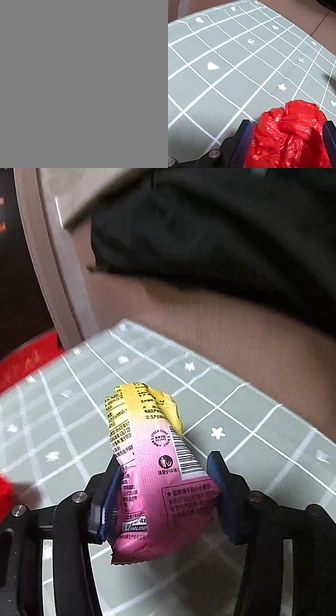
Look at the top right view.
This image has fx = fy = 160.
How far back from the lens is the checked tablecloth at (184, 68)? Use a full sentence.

The distance between the lens and the checked tablecloth at (184, 68) is 19.3 cm.

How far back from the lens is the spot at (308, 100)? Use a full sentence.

The distance between the lens and the spot at (308, 100) is 23.4 cm.

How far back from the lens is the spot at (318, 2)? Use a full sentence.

The distance between the lens and the spot at (318, 2) is 32.7 cm.

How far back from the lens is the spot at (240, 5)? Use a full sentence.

The distance between the lens and the spot at (240, 5) is 34.7 cm.

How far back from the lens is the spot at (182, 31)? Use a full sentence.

The distance between the lens and the spot at (182, 31) is 22.9 cm.

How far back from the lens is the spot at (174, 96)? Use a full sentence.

The distance between the lens and the spot at (174, 96) is 16.6 cm.

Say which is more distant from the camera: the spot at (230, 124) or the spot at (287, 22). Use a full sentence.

Between the spot at (287, 22) and the spot at (230, 124), the one that lies farther from the camera is the spot at (287, 22).

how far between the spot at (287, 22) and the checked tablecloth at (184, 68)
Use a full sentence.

The vector from the spot at (287, 22) to the checked tablecloth at (184, 68) has a length of 29.6 cm.

